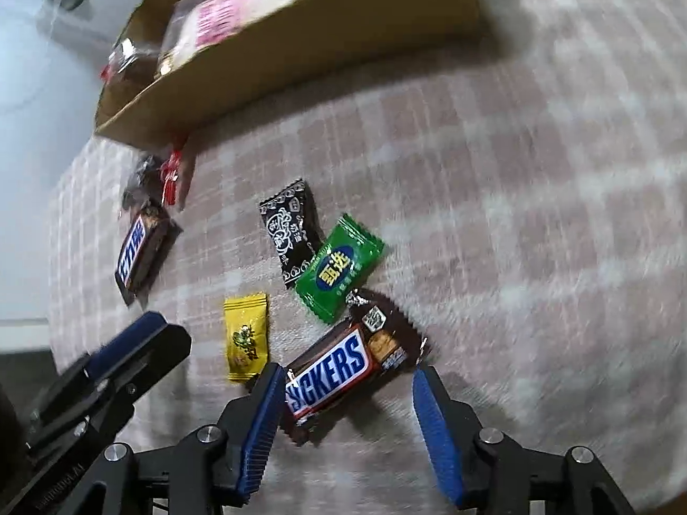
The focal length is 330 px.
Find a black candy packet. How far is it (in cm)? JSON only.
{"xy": [289, 214], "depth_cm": 15.5}
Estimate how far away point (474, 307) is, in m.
0.128
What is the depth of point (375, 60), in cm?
14.6
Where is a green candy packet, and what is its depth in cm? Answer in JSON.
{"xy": [350, 250], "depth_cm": 14.2}
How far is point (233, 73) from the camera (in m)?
0.138
